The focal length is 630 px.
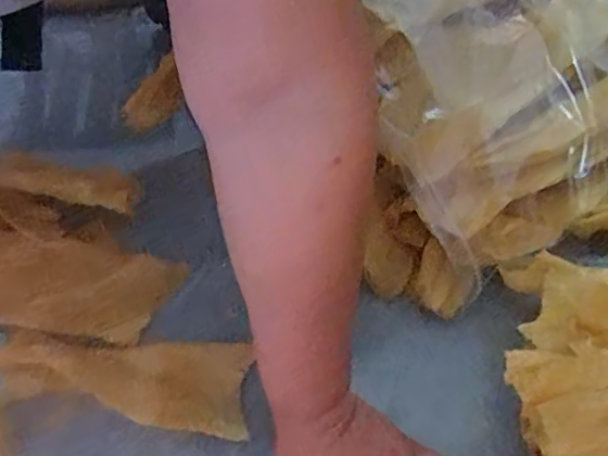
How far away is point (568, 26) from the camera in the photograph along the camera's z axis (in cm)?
55.9

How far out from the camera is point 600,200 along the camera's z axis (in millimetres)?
516

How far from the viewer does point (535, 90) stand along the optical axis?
0.507 metres

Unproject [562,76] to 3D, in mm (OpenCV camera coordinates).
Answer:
(210, -123, 518)

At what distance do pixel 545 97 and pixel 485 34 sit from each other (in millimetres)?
76

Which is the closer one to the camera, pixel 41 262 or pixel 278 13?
pixel 278 13

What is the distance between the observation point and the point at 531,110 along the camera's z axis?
0.501 metres

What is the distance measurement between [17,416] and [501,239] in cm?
38.1

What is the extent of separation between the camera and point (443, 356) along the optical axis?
483mm

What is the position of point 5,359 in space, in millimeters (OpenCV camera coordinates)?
(-225, 100, 463)

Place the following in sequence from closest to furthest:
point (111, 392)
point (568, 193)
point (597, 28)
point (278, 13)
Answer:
point (278, 13) < point (111, 392) < point (568, 193) < point (597, 28)

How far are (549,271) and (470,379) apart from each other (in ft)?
0.335

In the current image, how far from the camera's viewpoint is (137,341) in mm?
491

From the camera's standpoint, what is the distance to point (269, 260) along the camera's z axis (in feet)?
1.135

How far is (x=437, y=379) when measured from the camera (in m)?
0.481

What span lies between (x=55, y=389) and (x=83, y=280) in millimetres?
103

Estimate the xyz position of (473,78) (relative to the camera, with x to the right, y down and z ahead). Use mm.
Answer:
(135, -119, 506)

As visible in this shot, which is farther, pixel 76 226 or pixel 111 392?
pixel 76 226

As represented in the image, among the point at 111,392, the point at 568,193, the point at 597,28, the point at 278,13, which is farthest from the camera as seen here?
the point at 597,28

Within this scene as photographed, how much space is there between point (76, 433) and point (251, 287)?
0.183 metres

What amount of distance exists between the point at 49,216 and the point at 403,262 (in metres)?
0.306

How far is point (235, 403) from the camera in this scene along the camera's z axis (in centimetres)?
44.4

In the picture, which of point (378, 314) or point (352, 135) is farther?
point (378, 314)
